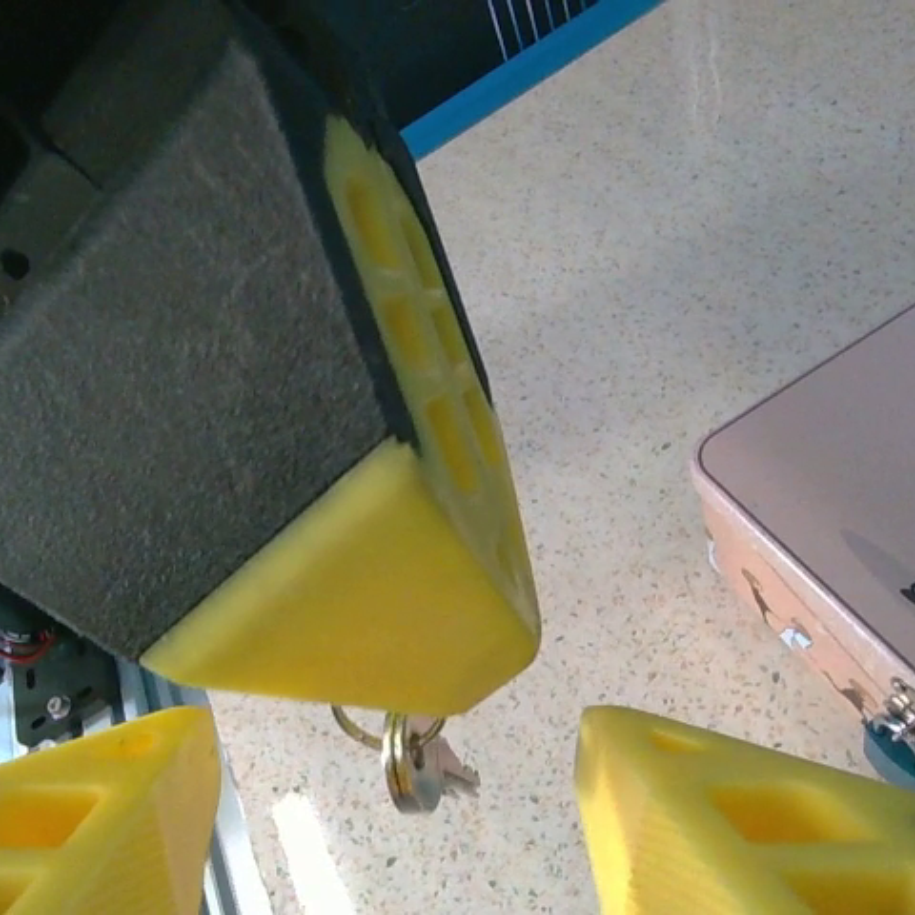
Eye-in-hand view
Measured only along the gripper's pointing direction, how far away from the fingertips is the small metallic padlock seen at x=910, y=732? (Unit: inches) 4.6 in.
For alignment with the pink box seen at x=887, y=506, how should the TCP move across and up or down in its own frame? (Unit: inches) Right: 7.0 in; down: 2.3 in.
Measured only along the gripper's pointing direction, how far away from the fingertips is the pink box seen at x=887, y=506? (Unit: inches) 6.5 in.
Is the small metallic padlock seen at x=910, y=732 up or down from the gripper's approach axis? Down.
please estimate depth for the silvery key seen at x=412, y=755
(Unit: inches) 3.7 in.
